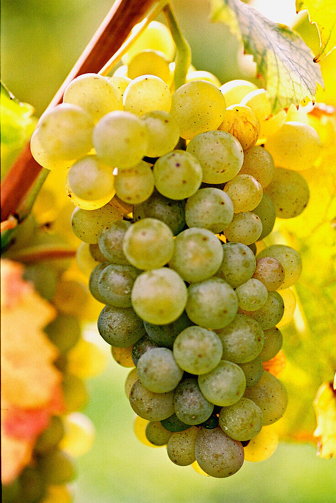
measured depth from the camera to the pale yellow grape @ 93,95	13 cm
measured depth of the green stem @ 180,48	15 cm
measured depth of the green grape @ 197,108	13 cm
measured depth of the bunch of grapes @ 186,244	12 cm
